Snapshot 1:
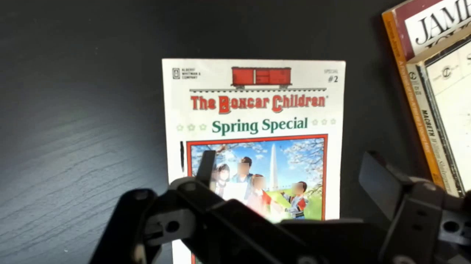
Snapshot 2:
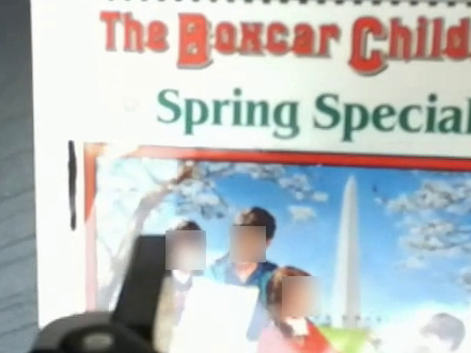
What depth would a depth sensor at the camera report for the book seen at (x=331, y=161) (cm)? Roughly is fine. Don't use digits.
Nineteen centimetres
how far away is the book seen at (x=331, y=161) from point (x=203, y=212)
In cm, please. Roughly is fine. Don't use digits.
Three centimetres
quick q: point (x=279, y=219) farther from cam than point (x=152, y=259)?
Yes
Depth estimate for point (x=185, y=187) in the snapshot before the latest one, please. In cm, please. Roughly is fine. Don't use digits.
Eleven centimetres
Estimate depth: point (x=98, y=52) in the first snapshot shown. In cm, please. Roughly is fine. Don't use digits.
Seventeen centimetres
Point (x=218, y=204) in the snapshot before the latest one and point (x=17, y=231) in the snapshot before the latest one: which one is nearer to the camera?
Point (x=218, y=204) in the snapshot before the latest one
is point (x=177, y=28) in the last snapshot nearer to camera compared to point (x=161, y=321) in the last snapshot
No
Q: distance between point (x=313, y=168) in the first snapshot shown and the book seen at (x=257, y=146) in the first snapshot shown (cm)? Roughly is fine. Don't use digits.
Five centimetres
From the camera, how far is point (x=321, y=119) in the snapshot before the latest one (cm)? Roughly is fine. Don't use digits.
Twenty-two centimetres
